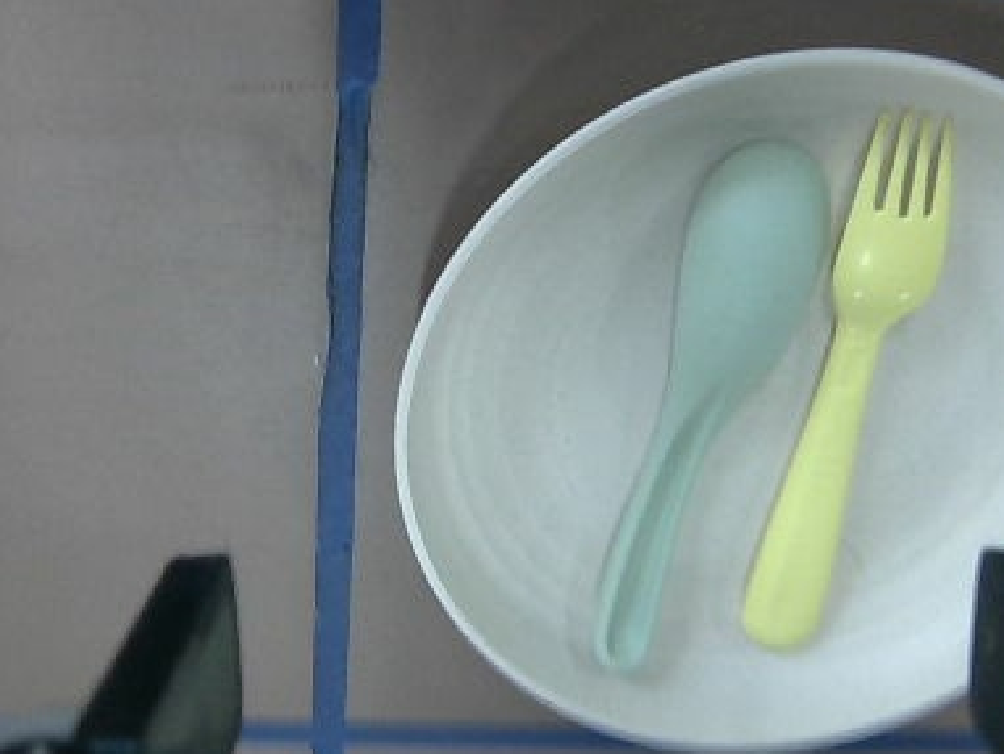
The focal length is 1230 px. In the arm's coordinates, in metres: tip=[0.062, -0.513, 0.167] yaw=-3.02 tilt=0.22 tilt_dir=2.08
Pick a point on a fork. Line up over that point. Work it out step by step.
Fork: at (889, 261)
Where the gripper would land: (526, 218)
Offset right in the picture: about 0.087 m
Offset up in the picture: about -0.016 m
Picture right, in the arm's axes = (cos(yaw), sin(yaw)) = (cos(-3.02), sin(-3.02)) = (-0.993, -0.121)
Picture up, in the arm's axes = (-sin(yaw), cos(yaw)) = (0.121, -0.993)
Move = offset right * picture right + offset up * picture up = 0.087 * (-0.993, -0.121) + (-0.016) * (0.121, -0.993) = (-0.088, 0.005) m
Goal = tip + move = (0.062, -0.513) + (-0.088, 0.005) = (-0.026, -0.508) m
Length of the move = sqrt((-0.088)^2 + 0.005^2) = 0.088 m
Lined up to begin with (within 0.02 m)? 0.088 >= 0.02, so no
